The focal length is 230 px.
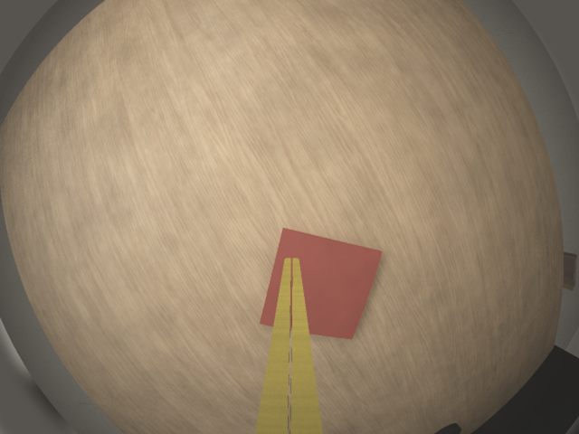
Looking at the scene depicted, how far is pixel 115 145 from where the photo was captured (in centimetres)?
21.0

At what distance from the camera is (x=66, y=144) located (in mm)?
207

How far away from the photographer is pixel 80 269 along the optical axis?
21.6 centimetres

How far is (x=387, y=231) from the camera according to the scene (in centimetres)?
22.2

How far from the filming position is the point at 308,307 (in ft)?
0.707

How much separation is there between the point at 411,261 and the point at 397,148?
12.4 cm

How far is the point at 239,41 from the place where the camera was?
207 millimetres

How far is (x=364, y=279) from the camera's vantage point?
0.706ft

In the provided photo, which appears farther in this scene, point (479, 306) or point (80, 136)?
point (479, 306)

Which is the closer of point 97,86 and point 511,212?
point 97,86

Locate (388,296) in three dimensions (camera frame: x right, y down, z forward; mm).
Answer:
(109, 87, 225)

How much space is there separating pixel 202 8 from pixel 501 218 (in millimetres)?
511

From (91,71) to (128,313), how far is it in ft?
1.173

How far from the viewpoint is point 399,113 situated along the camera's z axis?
0.708 feet

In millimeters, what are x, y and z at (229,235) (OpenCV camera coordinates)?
(-59, 18, 218)

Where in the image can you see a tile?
[325,282]

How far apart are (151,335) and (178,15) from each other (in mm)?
431
